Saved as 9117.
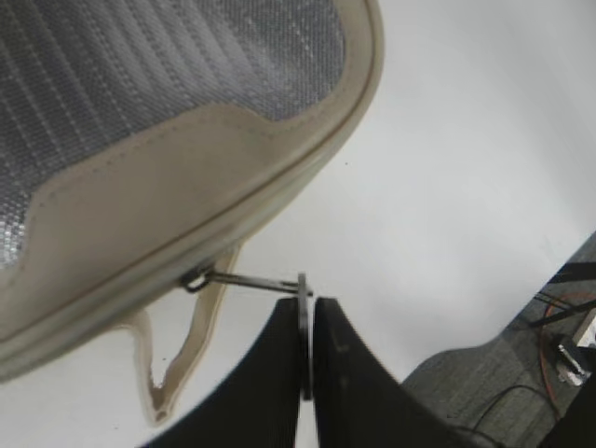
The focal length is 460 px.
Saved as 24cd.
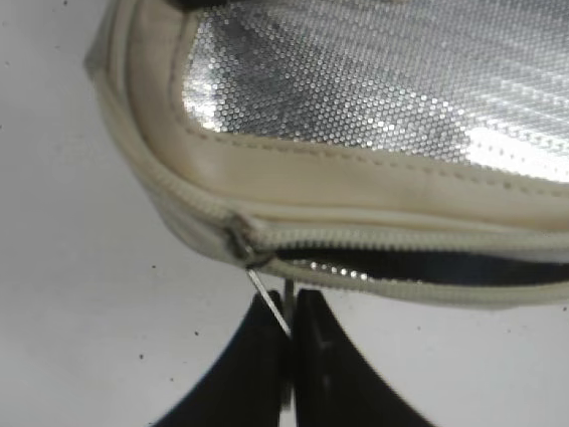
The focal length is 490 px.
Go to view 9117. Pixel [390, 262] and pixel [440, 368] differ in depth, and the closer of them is pixel [390, 262].
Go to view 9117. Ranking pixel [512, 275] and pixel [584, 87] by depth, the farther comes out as pixel [584, 87].
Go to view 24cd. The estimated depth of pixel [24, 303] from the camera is 9.6 inches.
